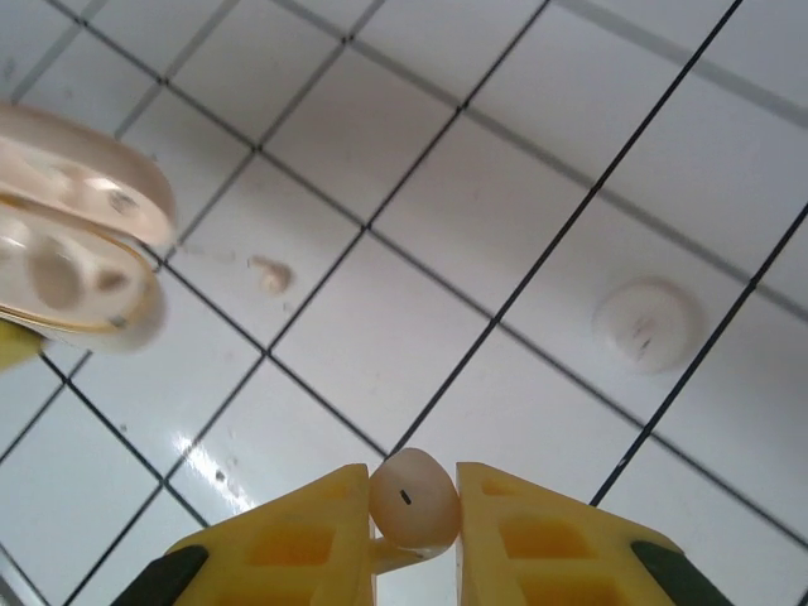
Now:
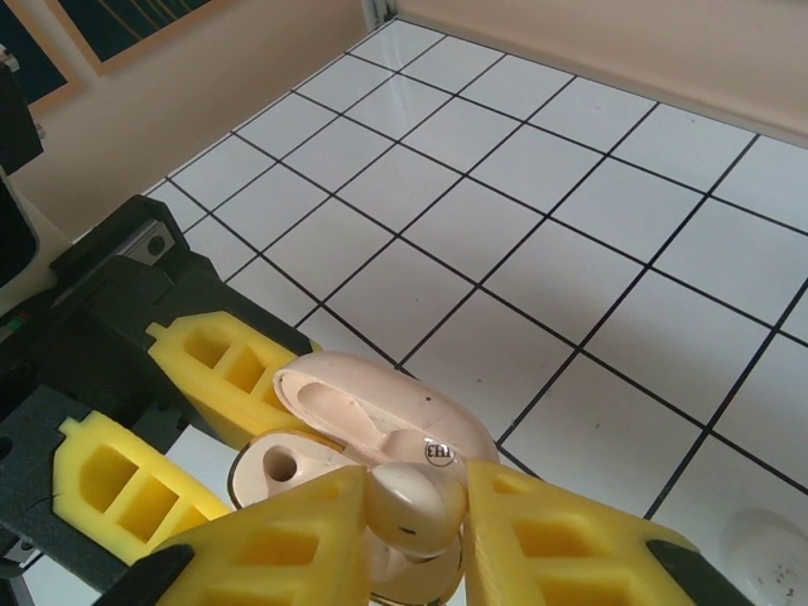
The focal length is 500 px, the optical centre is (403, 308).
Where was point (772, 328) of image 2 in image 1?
[685, 65]
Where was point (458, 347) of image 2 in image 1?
[324, 121]
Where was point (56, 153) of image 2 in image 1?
out of view
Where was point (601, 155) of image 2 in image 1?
out of view
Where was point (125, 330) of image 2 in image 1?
out of view
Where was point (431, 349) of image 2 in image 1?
[293, 126]
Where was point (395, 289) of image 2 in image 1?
[250, 57]
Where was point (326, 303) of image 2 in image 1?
[172, 81]
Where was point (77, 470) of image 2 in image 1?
out of view
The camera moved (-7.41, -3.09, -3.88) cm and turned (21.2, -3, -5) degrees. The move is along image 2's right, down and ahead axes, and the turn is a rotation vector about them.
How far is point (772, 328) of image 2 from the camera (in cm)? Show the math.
Match in image 1: (685, 65)
Lens distortion: small
Corrected for the turn = (685, 65) rotated by (-21.2, 3, 5) degrees = (704, 287)
Disparity in x = 704 - 772 = -68 px
Pixels from centre = 704 - 403 = 301 px
Depth = (focal length × move right - pixels from centre × move ahead) / disparity = (500 × (-7.41) - 301 × (-3.88)) / (-68) = (-3705 - (-1167.88)) / (-68) = -2537.12 / (-68) = 37.3 cm
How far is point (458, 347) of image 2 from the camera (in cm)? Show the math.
Match in image 1: (324, 121)
Lens distortion: small
Corrected for the turn = (324, 121) rotated by (-21.2, 3, 5) degrees = (363, 310)
Disparity in x = 363 - 458 = -95 px
Pixels from centre = 363 - 403 = -40 px
Depth = (focal length × move right - pixels from centre × move ahead) / disparity = (500 × (-7.41) - (-40) × (-3.88)) / (-95) = (-3705 - 155.2) / (-95) = -3860.2 / (-95) = 40.6 cm
